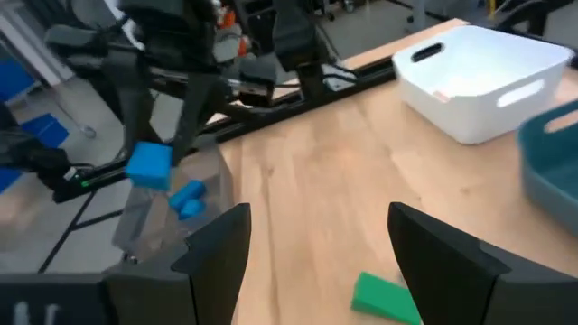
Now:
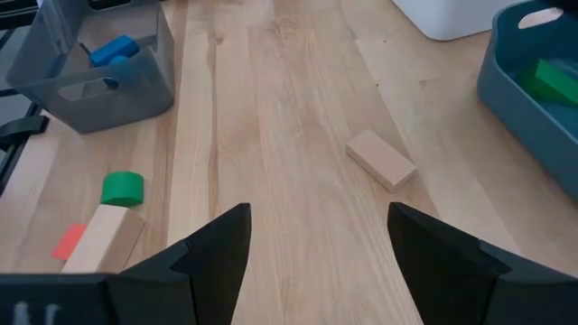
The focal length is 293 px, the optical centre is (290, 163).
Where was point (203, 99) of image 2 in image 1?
[260, 230]
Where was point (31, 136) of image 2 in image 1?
hidden
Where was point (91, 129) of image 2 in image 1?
hidden
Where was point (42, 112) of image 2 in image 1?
[132, 257]
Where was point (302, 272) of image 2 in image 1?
out of view
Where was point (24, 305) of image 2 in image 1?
on the gripper
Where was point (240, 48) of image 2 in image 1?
[288, 176]
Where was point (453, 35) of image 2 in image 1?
[485, 138]
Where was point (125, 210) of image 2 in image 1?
out of view
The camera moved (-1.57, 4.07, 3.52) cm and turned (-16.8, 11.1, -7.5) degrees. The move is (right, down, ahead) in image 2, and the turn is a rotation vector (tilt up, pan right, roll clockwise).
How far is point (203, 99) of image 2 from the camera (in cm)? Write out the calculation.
In image 1: (260, 230)
Lens distortion: small
With the camera's turn undone = (260, 230) rotated by (16.8, -11.1, 7.5) degrees = (199, 135)
Shift in y = 135 − 99 = 36 px
Pixels from centre = 135 − 163 = -28 px
Depth = (focal length × move down − pixels from centre × move ahead) / shift = (293 × 4.07 − (-28) × 3.52) / 36 = (1192.51 − (-98.56)) / 36 = 1291.07 / 36 = 35.9 cm
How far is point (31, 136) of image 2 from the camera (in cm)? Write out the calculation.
In image 1: hidden, so can't triangulate
Depth ≈ 35.1 cm
